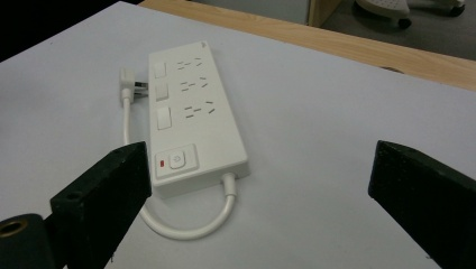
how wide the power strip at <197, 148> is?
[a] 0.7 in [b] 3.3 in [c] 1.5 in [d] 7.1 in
[b] 3.3 in

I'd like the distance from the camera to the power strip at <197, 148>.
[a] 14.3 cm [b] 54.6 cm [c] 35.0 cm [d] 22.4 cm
[d] 22.4 cm

